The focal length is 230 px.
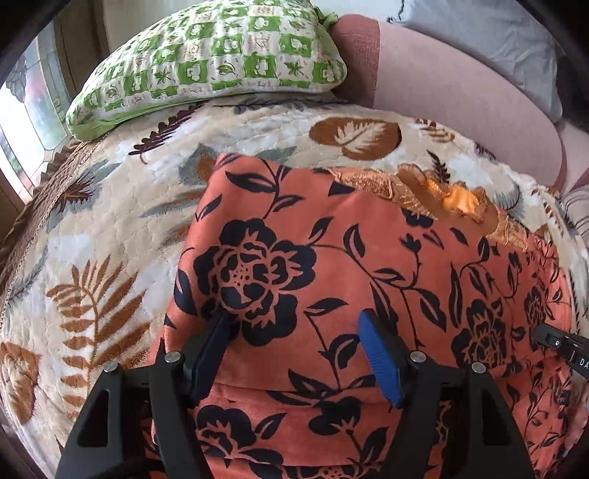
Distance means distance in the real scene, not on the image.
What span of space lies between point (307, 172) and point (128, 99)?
0.325 m

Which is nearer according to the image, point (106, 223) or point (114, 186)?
point (106, 223)

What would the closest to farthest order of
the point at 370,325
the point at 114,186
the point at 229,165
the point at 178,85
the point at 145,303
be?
the point at 370,325 → the point at 145,303 → the point at 229,165 → the point at 114,186 → the point at 178,85

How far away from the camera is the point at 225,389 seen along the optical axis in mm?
105

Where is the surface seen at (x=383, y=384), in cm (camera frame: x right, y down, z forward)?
(3.6, 5.3, 7.6)

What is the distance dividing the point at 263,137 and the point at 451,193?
0.745ft

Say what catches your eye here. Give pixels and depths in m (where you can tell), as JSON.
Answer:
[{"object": "orange dress", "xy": [368, 258], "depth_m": 0.145}, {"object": "green checked pillow", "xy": [221, 55]}]

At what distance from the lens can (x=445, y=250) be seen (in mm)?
156

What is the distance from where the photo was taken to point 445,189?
7.85 inches

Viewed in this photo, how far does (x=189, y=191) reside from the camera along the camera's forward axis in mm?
197

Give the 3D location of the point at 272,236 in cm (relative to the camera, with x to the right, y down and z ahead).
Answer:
(-1.4, -1.1, 14.7)

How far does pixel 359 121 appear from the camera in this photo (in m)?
0.290

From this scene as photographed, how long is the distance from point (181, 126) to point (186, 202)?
0.558ft

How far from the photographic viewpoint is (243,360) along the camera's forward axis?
0.374ft

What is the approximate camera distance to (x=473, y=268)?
0.486 ft

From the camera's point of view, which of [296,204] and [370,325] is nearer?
[370,325]

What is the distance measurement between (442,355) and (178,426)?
0.152 meters

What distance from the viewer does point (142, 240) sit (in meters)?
0.166
